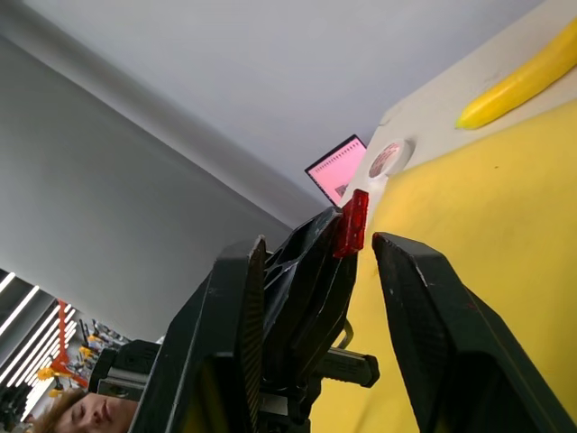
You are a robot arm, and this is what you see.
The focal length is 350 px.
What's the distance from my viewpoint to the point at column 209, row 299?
0.066 metres or so.
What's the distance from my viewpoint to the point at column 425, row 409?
0.069 metres or so.
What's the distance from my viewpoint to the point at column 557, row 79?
0.392 metres or so.
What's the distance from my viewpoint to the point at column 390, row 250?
0.089 metres or so.
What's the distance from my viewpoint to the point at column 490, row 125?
0.454 metres or so.
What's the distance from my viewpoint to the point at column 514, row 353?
0.061 metres or so.
